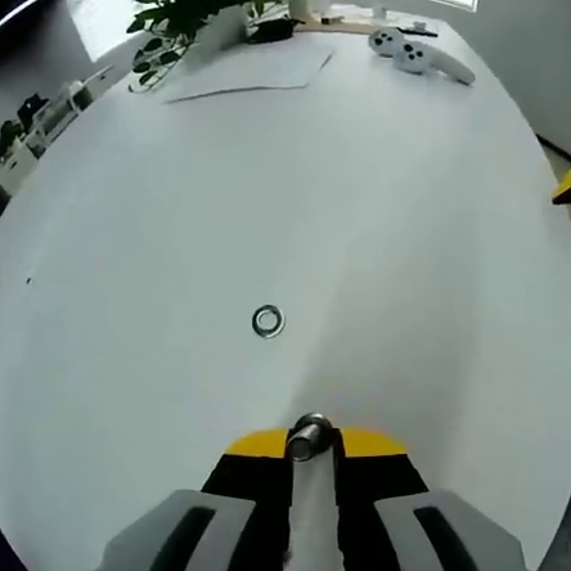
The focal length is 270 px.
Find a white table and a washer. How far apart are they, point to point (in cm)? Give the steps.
White table: pixel (396, 228), depth ≈ 17.4 cm
Washer: pixel (268, 320), depth ≈ 15.9 cm
Gap across the image ≈ 10.5 cm
Depth gap = 17.4 - 15.9 = 1.5 cm
Total distance = √(gap across the image² + depth gap²) = √(10.5² + 1.5²) = 10.6 cm
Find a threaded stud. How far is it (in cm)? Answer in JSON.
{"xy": [309, 437], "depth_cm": 11.8}
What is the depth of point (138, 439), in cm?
13.9
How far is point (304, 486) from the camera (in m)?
0.12
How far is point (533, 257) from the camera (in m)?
0.16
